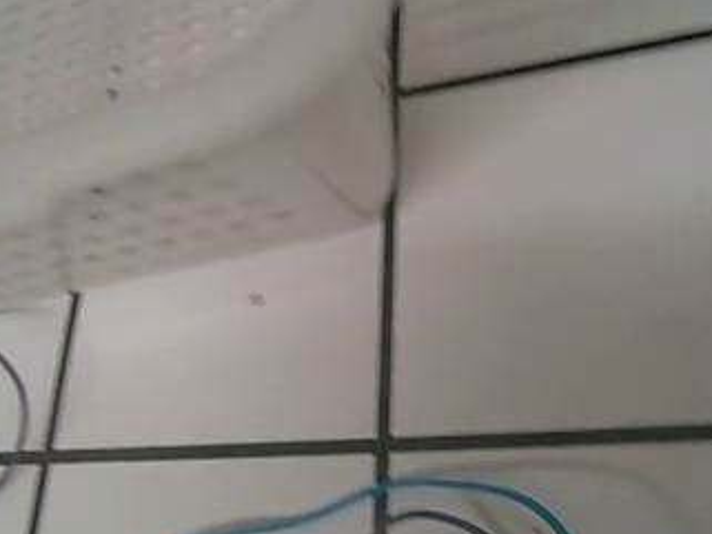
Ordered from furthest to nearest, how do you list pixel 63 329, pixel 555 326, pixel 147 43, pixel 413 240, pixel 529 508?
pixel 147 43 → pixel 63 329 → pixel 413 240 → pixel 555 326 → pixel 529 508

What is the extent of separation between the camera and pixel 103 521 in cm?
22.5

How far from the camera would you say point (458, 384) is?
0.207 meters

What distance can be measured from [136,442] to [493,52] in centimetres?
14.4

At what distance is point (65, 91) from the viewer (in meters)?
0.297

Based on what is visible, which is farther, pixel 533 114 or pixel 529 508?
pixel 533 114

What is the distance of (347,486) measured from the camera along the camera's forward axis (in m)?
0.206

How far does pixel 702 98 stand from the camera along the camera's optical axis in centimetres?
21.6

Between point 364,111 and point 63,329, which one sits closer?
point 364,111

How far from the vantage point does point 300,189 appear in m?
0.197

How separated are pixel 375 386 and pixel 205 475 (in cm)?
5.0

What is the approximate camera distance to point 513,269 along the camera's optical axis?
215 mm

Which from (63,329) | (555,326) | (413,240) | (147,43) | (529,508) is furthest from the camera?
(147,43)

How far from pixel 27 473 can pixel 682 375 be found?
0.173 metres

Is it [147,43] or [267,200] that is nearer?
[267,200]

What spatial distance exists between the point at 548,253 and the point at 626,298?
2.1cm

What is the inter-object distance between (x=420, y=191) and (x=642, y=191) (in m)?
0.055

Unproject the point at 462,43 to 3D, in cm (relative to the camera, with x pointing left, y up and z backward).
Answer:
(-2.9, 6.3, -24.9)

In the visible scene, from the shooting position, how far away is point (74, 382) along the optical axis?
0.248 meters

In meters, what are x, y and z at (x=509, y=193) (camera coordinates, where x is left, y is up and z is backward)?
(-0.038, 0.018, -0.224)

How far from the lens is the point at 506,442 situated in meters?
0.198

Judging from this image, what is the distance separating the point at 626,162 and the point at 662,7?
0.151ft

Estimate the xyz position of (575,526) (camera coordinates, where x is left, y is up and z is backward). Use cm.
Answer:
(-4.6, -5.4, -18.5)
